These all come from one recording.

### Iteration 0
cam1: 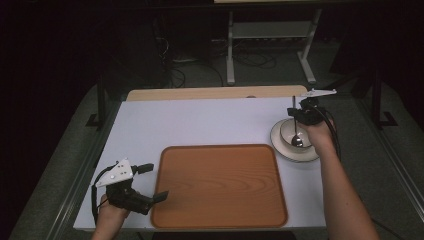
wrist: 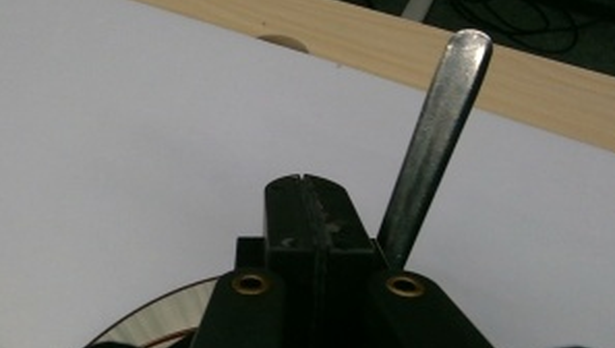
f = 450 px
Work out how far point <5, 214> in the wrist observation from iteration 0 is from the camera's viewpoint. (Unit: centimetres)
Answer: 20.0 cm

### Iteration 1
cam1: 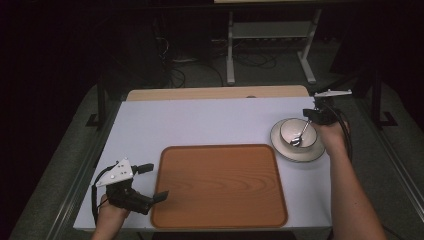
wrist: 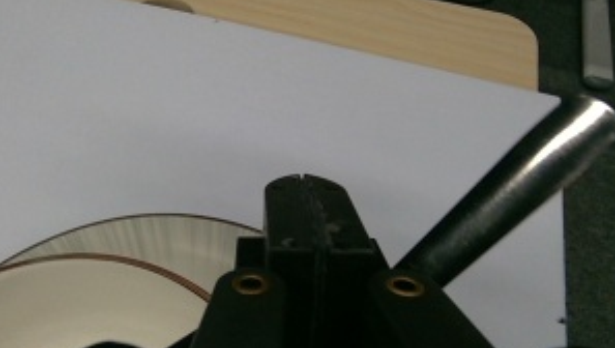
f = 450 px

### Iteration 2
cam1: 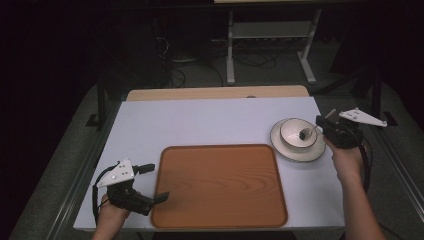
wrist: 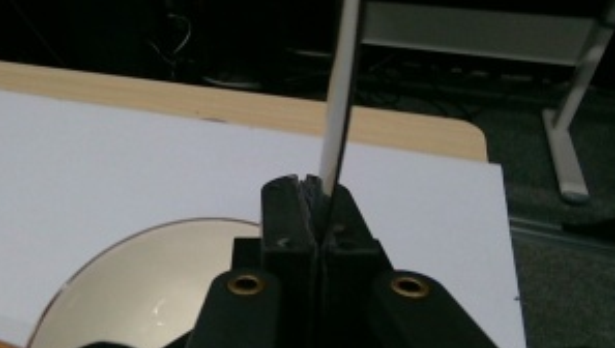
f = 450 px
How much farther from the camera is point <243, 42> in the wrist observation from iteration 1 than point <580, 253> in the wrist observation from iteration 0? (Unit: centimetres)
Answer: 4.4 cm
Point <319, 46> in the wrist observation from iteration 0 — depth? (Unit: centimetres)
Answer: 32.1 cm
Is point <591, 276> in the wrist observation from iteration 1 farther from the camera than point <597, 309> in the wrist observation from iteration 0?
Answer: Yes
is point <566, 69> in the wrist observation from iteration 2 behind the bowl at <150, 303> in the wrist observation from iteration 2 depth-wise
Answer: Yes
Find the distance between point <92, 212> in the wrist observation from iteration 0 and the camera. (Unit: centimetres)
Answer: 20.5 cm
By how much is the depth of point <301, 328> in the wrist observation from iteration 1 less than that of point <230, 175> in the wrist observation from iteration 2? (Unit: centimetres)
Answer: 25.1 cm
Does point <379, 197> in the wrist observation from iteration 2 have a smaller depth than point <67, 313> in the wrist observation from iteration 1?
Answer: No
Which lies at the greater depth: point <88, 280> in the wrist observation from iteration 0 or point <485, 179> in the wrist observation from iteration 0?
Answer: Point <485, 179> in the wrist observation from iteration 0
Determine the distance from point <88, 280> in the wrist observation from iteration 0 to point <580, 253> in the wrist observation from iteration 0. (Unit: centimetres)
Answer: 21.8 cm
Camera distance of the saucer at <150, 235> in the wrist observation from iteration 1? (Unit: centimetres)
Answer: 16.3 cm
